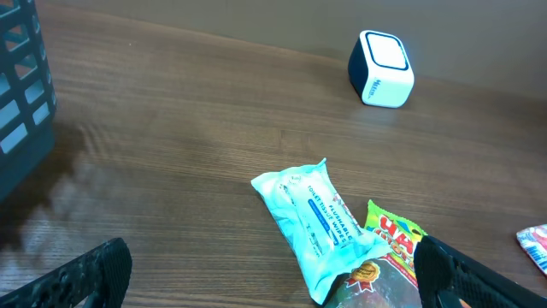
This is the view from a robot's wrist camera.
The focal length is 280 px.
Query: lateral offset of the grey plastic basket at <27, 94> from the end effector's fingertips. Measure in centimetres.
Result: Something like 19.4 centimetres to the left.
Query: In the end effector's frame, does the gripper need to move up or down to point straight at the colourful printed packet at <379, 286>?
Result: Move the gripper down.
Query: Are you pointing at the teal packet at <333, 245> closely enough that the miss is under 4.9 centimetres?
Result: Nope.
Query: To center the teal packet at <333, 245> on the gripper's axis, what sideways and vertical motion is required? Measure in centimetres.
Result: Go 4.7 centimetres to the right and 8.9 centimetres down.
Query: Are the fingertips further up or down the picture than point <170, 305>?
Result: The fingertips are further up in the picture.
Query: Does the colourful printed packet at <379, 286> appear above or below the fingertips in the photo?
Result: In the photo, the colourful printed packet at <379, 286> is below the fingertips.
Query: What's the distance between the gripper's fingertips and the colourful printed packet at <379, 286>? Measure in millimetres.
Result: It measures 161 millimetres.
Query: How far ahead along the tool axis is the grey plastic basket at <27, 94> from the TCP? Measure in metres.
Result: Close to 0.143 metres.
